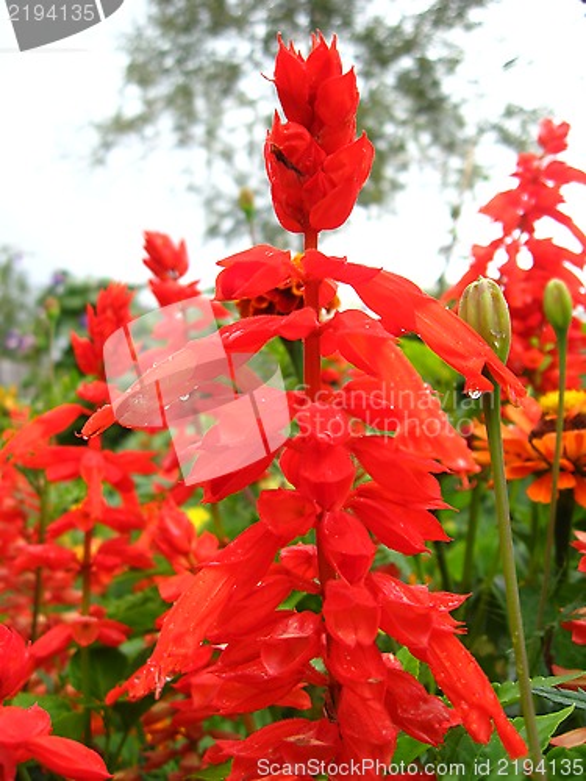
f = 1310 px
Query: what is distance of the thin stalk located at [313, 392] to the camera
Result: about 0.289 m
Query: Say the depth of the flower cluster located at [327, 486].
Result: about 0.273 m
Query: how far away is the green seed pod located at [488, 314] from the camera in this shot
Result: about 0.306 m
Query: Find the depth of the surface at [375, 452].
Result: about 0.280 m
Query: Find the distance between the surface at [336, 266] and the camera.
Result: about 0.278 m
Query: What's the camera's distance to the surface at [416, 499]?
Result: about 0.280 m
